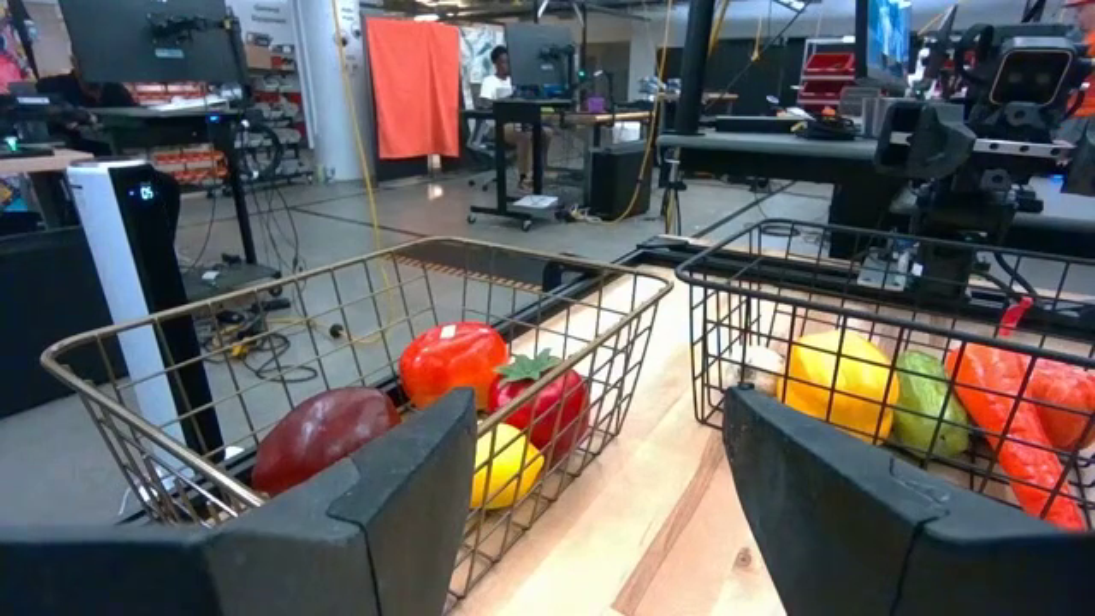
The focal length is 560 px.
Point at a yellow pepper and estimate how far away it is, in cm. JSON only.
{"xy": [811, 361], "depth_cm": 38.9}
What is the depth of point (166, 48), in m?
2.472
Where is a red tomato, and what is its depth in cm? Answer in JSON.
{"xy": [450, 360], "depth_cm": 39.6}
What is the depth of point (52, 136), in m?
2.296
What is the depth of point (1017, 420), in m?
0.362
